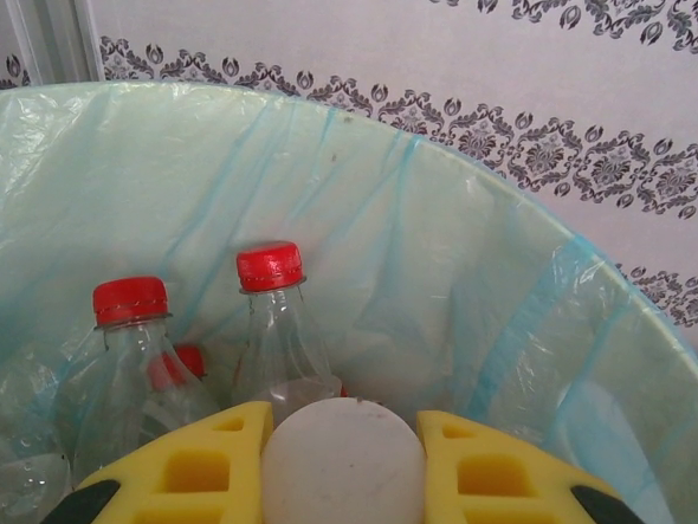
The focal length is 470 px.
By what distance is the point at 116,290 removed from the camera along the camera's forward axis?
189 millimetres

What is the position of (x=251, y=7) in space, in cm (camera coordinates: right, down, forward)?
(-7.1, -18.4, 33.5)

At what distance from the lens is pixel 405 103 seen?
1.238 feet

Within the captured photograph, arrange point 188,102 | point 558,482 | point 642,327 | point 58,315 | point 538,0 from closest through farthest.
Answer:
point 558,482 → point 642,327 → point 188,102 → point 58,315 → point 538,0

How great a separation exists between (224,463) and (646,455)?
113 mm

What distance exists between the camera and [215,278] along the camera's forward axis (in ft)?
0.772

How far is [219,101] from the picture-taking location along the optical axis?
18.7 cm

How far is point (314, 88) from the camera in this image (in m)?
0.373

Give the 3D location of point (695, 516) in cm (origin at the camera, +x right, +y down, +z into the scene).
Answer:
(7.9, 5.8, 10.7)

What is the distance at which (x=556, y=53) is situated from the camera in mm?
344

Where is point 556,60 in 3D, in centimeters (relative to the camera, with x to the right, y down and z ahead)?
(15.5, -15.0, 34.7)

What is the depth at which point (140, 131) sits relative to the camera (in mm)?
187

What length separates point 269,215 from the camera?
215mm

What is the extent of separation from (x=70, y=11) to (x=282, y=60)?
0.155 meters

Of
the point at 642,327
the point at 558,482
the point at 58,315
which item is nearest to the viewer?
the point at 558,482

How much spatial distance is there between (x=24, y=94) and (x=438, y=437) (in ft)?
0.598

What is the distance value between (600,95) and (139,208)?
34.5 cm

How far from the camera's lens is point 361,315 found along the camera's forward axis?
0.221 m

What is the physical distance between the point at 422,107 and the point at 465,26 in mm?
66

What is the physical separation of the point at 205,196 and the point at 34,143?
67mm

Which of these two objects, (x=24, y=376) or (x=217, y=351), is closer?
(x=24, y=376)

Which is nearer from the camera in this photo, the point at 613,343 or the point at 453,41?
the point at 613,343

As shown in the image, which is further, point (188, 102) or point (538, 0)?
point (538, 0)
